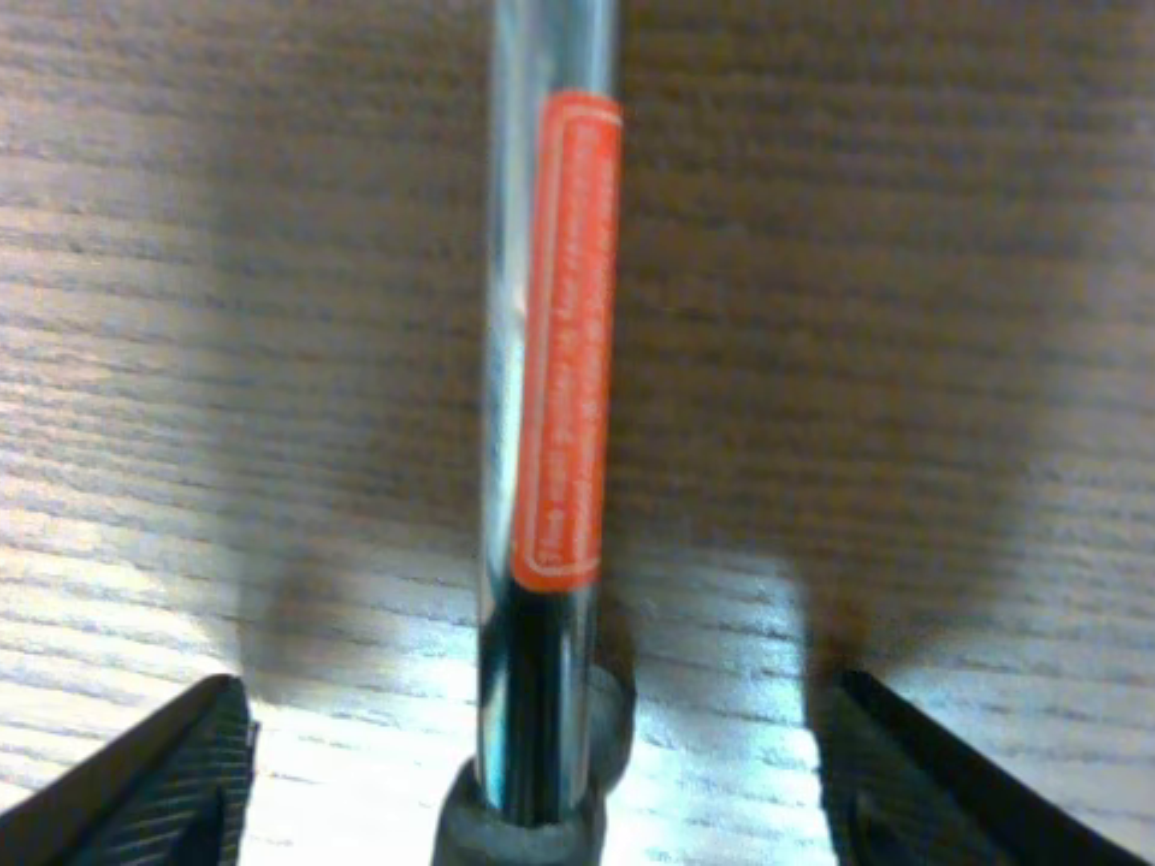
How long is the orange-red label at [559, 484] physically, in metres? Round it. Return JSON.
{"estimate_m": 0.03}
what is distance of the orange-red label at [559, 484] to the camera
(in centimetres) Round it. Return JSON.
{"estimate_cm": 6}
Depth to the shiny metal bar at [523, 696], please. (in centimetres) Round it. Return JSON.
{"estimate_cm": 6}
